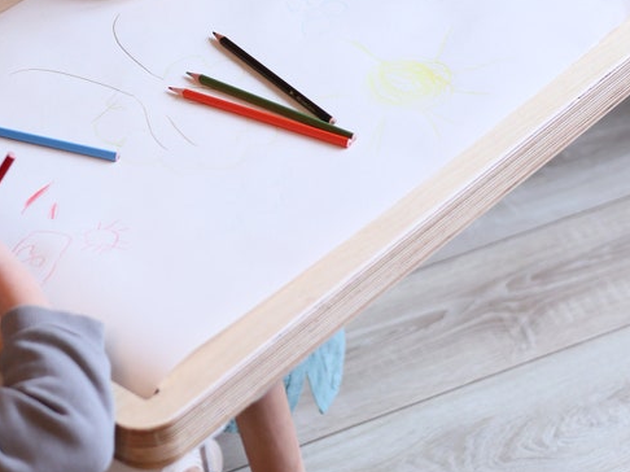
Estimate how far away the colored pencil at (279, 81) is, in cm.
125.5
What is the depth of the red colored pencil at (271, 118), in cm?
121.8
